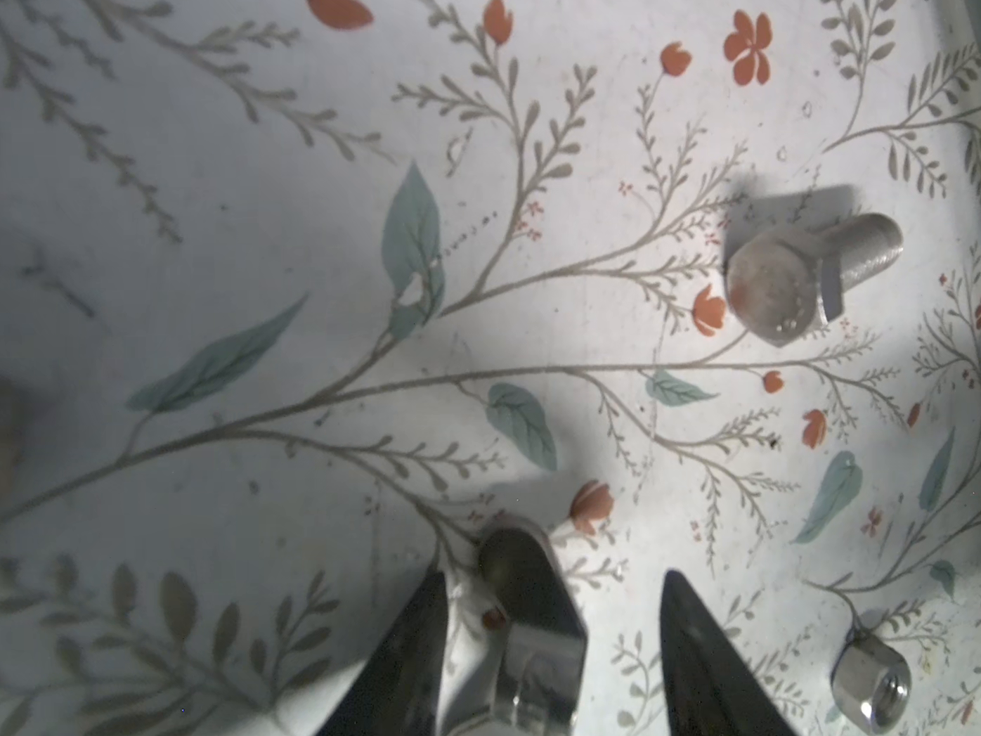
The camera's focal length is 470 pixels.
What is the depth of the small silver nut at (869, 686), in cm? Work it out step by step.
Actual span ≈ 2.6 cm
Opposite edges: (847, 718), (895, 651)
Span in the image = √((895 − 847)² + (718 − 651)²) = 82 px
Depth = focal length × actual span / span in the image = 470 × 2.6 / 82 = 14.9 cm
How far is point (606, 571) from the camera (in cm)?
11.6
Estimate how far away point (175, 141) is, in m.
0.071
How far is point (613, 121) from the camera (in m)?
0.102
